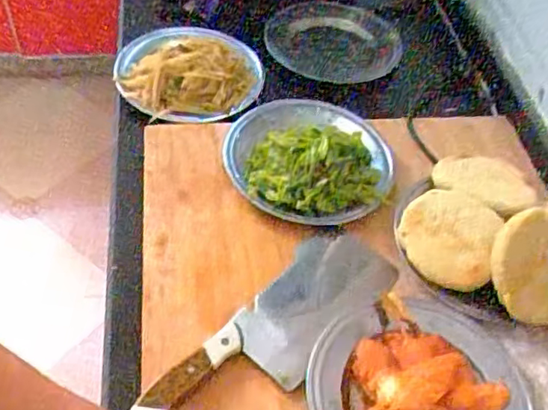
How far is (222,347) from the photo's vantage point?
0.568m

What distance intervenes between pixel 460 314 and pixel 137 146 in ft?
1.458

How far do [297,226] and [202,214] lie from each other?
0.108 m

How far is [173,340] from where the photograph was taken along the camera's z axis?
573 millimetres

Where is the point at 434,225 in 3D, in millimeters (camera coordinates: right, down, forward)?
(175, 23, 654)

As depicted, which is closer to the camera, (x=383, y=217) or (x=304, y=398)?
(x=304, y=398)

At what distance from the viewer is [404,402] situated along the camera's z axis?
1.716ft

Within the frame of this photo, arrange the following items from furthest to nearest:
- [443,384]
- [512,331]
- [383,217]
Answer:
[383,217], [512,331], [443,384]

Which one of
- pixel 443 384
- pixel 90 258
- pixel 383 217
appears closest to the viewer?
pixel 443 384

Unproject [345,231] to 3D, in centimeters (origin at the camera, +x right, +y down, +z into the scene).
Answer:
(8.1, 3.0, 67.5)

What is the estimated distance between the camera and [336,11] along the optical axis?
3.210 ft

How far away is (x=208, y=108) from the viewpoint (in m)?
0.804

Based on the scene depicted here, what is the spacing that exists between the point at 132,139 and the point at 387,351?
0.426 m

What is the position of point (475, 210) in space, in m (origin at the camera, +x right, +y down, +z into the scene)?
(0.216, 0.006, 0.648)

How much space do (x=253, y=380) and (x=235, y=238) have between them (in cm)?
16.5

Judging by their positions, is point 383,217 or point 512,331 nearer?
point 512,331

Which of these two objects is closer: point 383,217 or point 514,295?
point 514,295

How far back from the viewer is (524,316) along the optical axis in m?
0.614

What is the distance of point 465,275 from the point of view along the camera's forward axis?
0.630m

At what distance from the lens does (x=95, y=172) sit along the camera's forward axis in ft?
2.511

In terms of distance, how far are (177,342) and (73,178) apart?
0.985 feet

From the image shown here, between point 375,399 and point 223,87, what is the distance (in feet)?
1.538

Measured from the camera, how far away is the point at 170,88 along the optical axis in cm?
79.7
